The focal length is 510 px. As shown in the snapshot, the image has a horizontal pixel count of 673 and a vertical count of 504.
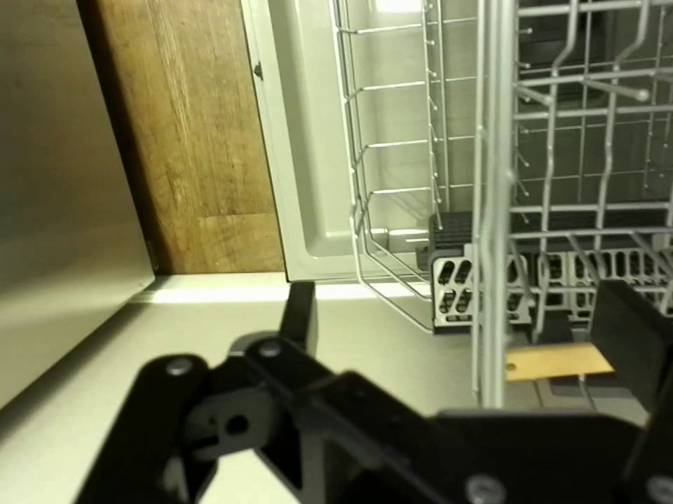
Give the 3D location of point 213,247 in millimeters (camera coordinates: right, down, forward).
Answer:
(-225, -8, 956)

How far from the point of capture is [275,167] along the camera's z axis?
2.285 feet

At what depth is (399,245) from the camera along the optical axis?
705mm

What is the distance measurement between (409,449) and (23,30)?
784 mm

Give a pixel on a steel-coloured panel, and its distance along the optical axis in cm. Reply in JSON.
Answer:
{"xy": [15, 210], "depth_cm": 65.2}

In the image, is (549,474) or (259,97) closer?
(549,474)

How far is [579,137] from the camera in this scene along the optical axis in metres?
0.620

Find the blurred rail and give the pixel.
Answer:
(495, 210)

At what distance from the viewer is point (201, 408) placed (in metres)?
0.106

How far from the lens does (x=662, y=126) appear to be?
0.599 meters

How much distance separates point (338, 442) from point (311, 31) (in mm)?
623

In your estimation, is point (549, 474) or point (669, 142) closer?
point (549, 474)

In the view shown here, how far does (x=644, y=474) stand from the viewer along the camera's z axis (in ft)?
0.229

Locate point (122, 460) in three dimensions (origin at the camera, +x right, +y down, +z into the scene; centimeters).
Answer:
(-3.4, 3.4, 8.4)

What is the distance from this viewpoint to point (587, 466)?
0.270 ft

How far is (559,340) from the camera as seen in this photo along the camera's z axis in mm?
461

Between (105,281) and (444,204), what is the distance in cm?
53.5

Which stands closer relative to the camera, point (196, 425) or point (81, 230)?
point (196, 425)

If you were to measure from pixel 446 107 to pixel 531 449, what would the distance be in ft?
1.952
